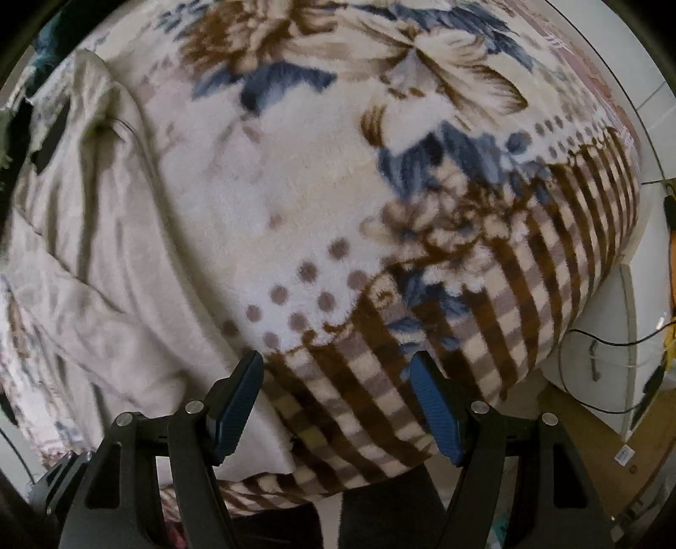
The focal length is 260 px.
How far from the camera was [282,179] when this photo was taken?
0.539 feet

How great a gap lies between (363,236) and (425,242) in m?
0.04

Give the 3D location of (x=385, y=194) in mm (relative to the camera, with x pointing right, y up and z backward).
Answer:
(32, 59, -158)

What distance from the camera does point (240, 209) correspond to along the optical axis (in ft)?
0.55

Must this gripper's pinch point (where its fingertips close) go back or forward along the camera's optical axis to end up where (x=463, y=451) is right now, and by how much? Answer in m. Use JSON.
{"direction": "back", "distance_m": 0.071}

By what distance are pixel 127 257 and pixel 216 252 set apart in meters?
0.08

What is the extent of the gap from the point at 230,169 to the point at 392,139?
0.12 m

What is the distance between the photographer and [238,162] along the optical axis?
0.17 metres

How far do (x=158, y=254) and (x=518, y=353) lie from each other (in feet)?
0.94

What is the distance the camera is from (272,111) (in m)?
0.16

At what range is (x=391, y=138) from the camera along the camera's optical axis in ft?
0.52

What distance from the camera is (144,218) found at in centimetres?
15.7

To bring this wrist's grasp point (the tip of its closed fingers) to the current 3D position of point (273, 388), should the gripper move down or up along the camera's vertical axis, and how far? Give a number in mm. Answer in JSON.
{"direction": "down", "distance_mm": 38}

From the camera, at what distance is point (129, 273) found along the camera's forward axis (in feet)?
0.50

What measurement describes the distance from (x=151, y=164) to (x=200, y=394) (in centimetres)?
19.8

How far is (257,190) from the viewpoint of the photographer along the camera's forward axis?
0.17 meters

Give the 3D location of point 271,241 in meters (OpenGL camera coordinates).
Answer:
(-0.043, 0.030, -0.165)

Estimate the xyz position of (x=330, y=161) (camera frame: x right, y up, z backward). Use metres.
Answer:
(-0.004, 0.085, -0.161)

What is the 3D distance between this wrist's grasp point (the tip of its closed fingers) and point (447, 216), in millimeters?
114

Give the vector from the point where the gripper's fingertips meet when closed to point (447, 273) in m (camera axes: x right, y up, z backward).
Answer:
(0.071, 0.045, -0.030)

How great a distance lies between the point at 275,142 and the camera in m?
0.16

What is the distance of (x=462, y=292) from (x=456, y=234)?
0.04 meters
